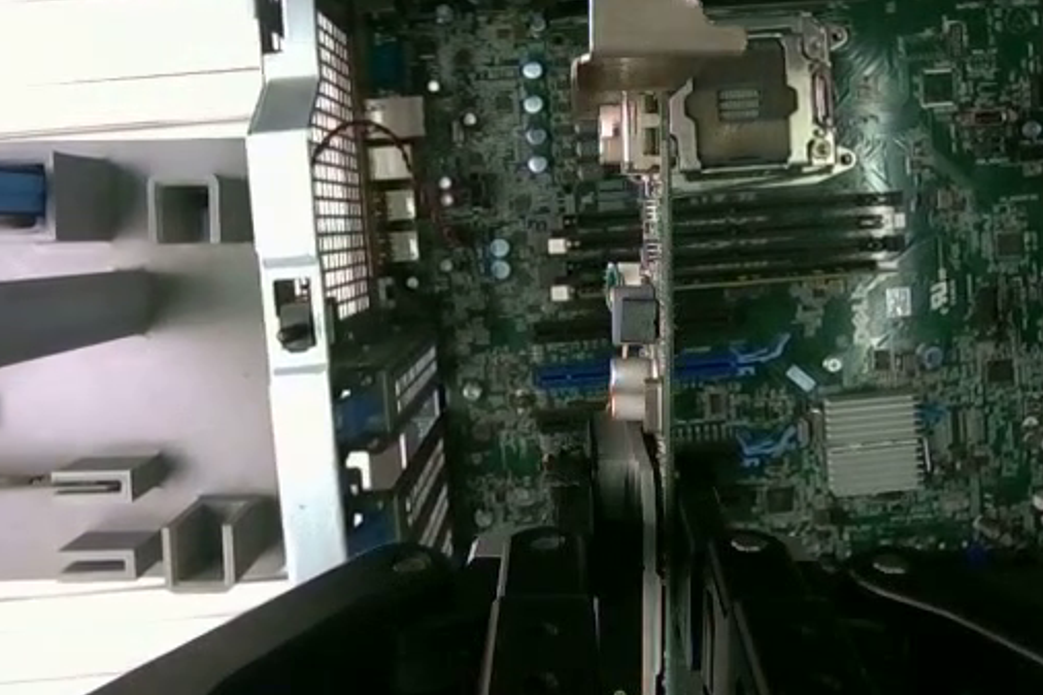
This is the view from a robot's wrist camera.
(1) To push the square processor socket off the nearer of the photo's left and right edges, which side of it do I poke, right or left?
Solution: left
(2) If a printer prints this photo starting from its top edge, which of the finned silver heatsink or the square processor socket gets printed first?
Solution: the square processor socket
